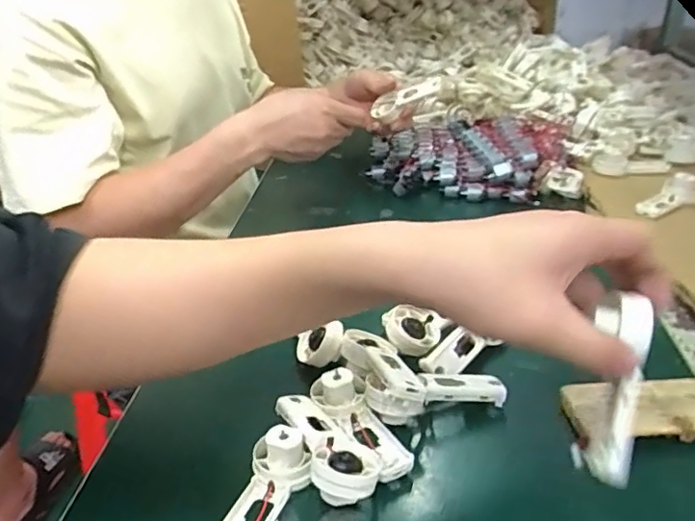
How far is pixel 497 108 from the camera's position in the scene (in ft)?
2.802

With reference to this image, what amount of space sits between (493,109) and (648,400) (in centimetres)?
57.0

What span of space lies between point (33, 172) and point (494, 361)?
46.9 centimetres

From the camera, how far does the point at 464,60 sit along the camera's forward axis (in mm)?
1100

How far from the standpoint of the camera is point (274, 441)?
0.344 meters

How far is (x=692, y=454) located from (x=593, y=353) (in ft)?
0.463

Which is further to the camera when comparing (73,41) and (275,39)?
(275,39)

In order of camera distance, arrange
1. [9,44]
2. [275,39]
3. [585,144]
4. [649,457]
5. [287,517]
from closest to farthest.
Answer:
[287,517]
[649,457]
[9,44]
[585,144]
[275,39]

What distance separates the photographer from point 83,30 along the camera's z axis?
57.8cm

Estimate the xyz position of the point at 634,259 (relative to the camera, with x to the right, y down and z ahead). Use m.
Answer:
(0.146, -0.001, 0.299)

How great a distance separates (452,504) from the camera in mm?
383

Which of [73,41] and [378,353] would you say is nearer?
[378,353]

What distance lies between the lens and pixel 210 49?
0.718 meters

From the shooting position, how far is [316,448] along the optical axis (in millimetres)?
337

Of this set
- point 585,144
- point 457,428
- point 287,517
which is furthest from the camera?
point 585,144

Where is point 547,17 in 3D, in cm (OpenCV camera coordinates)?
(36.7, -44.6, 107.8)

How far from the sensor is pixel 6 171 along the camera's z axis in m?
0.576

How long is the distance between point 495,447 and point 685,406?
122 mm

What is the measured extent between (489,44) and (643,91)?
0.374 metres

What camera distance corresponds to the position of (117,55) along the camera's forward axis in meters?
0.611

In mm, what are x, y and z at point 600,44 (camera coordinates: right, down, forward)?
(370, -317, 861)

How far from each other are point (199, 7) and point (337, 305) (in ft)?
1.784

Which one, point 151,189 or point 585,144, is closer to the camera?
point 151,189
